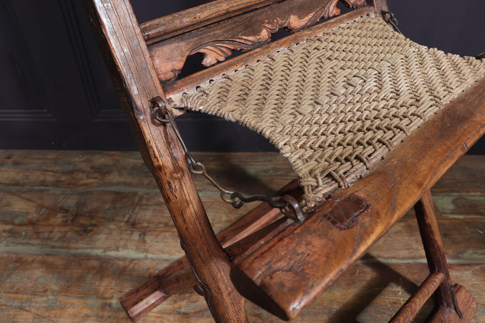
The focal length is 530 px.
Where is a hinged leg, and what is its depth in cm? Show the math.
Location: (434, 249)
Edges: (423, 194), (459, 315)
Span in pixels = sqrt((459 - 423)**2 + (315 - 194)**2) = 126 px
Actual span ~ 22.6 cm
Distance from the camera = focal length * actual span / span in pixels = 530 * 22.6 / 126 = 95.1 cm
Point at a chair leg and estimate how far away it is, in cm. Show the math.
Location: (182, 268)
Edges: (125, 311), (298, 186)
Span in pixels = sqrt((298 - 125)**2 + (311 - 186)**2) = 213 px
Actual span ~ 40.4 cm
Distance from the camera = focal length * actual span / span in pixels = 530 * 40.4 / 213 = 100.5 cm
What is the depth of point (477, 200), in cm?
122.3
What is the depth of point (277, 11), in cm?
81.1
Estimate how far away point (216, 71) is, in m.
0.744
